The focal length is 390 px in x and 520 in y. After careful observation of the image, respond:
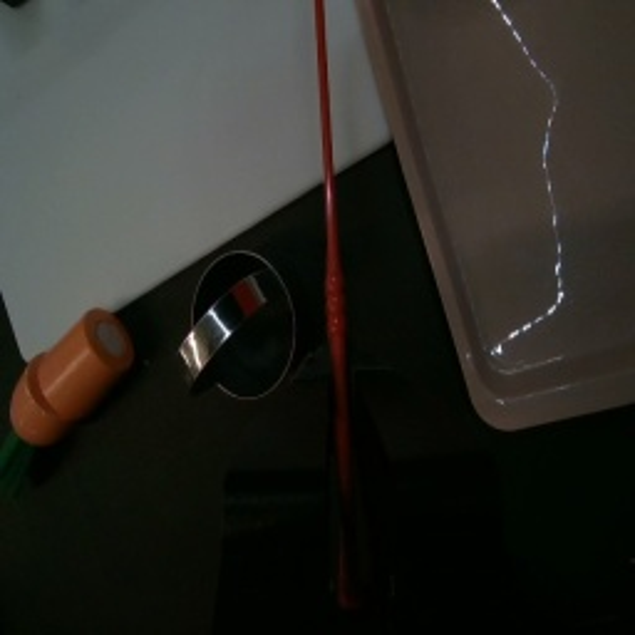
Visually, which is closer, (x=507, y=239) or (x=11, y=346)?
(x=507, y=239)

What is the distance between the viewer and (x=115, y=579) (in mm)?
254

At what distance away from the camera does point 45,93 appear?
0.780 ft

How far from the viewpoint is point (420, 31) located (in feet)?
0.612

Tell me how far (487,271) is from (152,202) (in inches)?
7.37

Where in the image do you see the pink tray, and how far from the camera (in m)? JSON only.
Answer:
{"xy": [509, 199], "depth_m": 0.184}

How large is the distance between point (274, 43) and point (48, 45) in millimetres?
146

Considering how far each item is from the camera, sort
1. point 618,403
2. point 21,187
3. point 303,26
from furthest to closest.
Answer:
point 21,187, point 303,26, point 618,403

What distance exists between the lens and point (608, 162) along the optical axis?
0.568ft

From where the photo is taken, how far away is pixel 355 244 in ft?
0.662

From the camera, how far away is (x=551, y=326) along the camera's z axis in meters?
0.184

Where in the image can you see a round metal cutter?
[236,331]

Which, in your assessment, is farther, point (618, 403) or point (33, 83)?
point (33, 83)

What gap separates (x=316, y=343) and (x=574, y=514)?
0.468ft

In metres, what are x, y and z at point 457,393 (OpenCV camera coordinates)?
(0.070, 0.028, 0.196)

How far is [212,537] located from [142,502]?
4.9 centimetres

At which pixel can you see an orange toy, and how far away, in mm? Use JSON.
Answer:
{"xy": [75, 368], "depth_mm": 212}

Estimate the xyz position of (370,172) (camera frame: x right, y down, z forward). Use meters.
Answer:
(0.026, -0.056, 0.197)

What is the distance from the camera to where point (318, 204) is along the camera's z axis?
0.204m

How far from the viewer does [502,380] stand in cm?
19.0
